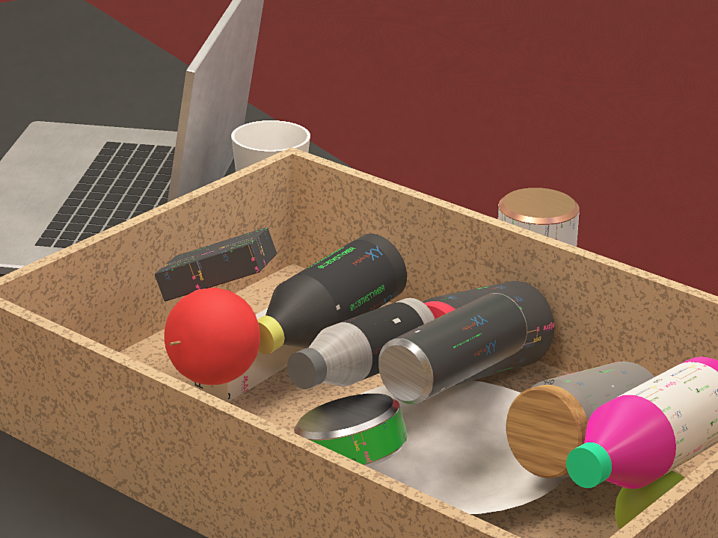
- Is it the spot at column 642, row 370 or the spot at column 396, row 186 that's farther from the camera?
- The spot at column 396, row 186
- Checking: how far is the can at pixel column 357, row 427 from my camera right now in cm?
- ~146 cm
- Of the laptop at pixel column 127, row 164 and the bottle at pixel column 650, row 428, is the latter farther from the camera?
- Nope
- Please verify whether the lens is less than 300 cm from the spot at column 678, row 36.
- Nope
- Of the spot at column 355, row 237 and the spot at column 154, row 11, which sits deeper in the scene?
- The spot at column 154, row 11
